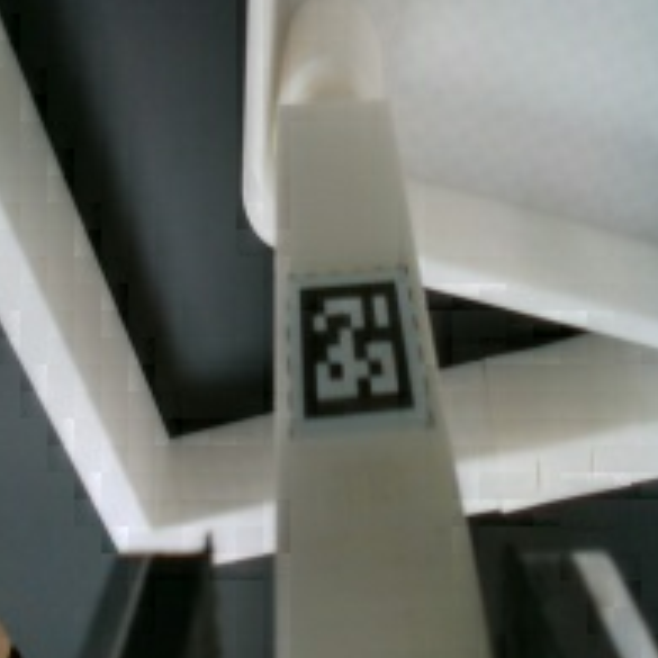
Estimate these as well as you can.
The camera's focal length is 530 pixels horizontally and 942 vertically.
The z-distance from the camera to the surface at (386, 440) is 0.079 m.
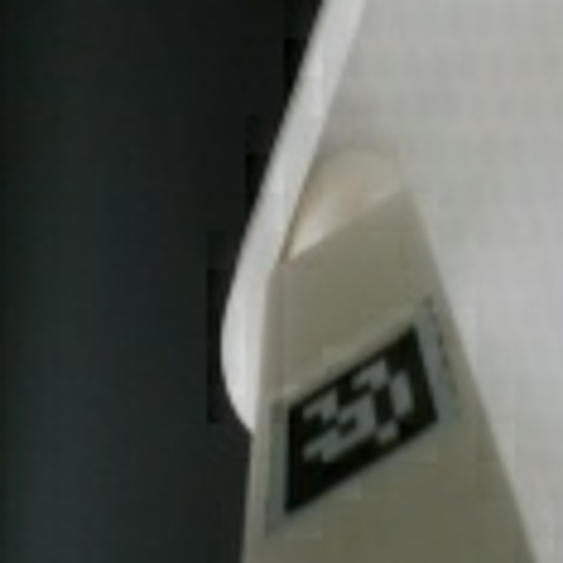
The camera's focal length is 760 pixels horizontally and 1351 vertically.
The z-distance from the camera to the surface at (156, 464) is 0.207 m.
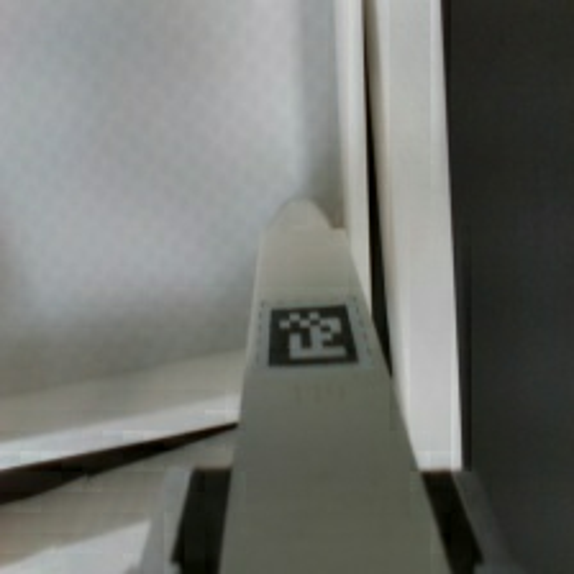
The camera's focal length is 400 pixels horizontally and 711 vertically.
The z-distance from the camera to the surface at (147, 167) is 0.169 m.
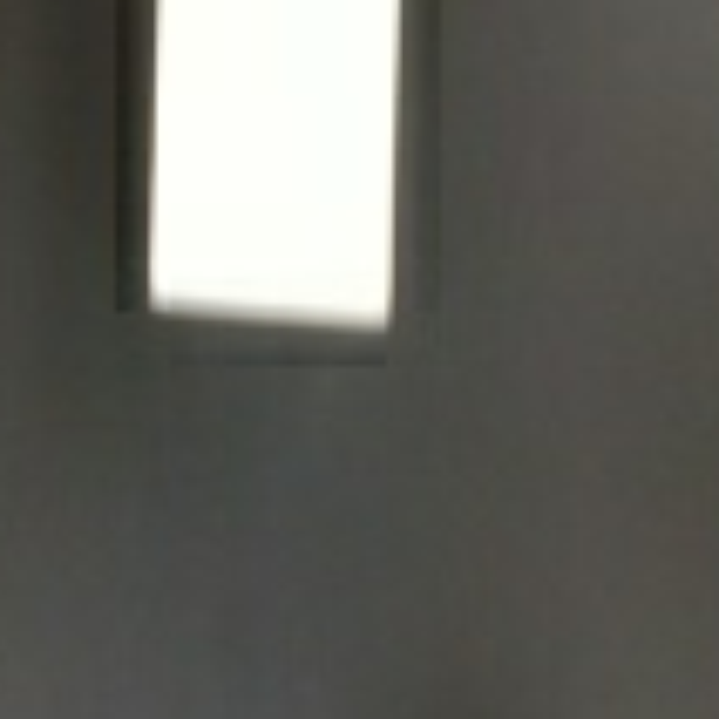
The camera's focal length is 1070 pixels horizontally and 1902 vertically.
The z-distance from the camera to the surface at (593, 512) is 0.169 m.
